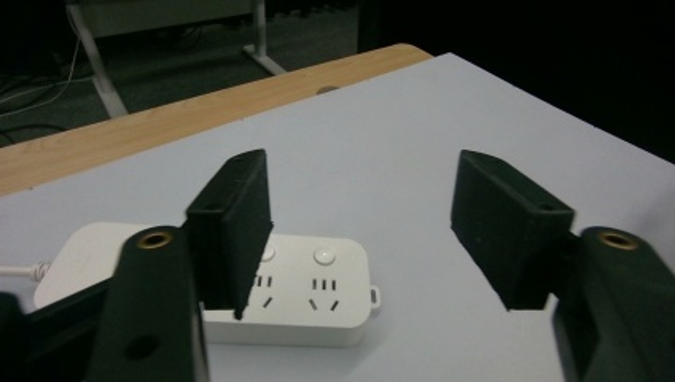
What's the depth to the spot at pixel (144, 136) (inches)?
15.2 in
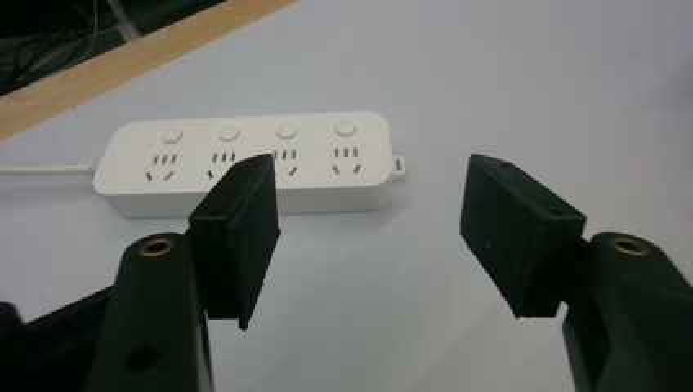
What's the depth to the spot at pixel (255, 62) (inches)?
13.9 in
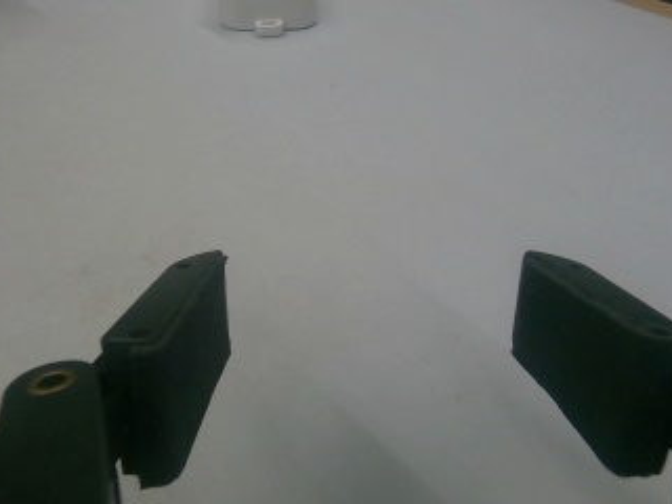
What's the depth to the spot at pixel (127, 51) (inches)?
11.5 in
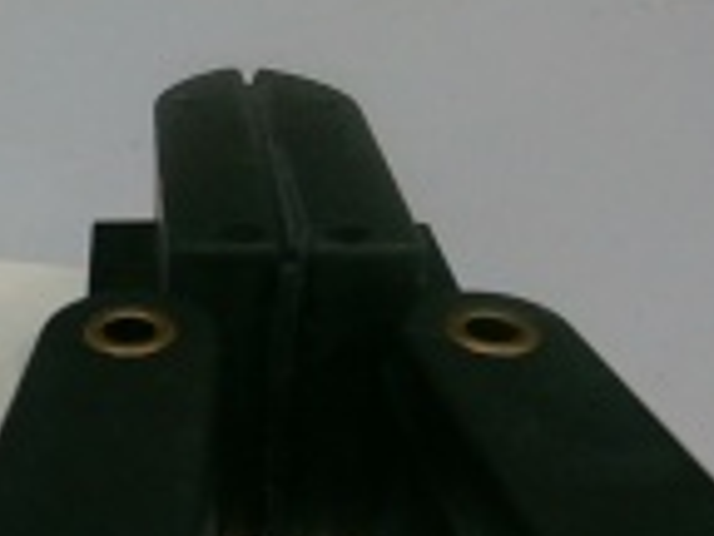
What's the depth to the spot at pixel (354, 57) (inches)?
9.5 in
